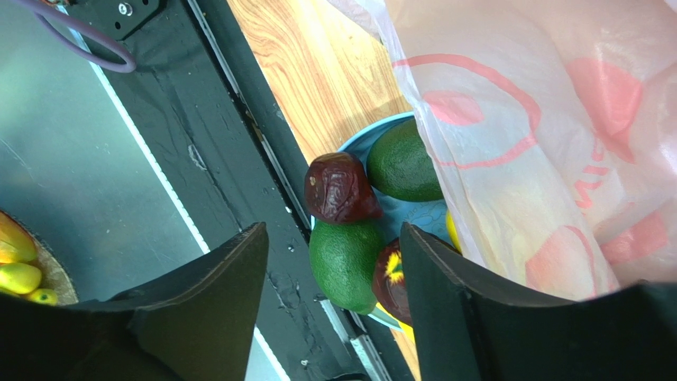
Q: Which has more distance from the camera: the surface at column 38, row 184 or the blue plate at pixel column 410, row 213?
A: the surface at column 38, row 184
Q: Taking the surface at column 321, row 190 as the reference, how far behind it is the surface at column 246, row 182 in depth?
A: ~10.1 centimeters
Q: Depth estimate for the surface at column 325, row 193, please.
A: ~22.9 centimeters
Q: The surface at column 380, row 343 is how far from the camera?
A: ~37.0 centimeters
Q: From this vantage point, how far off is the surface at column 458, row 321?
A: ~7.4 centimeters
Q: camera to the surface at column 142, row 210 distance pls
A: ~38.8 centimeters
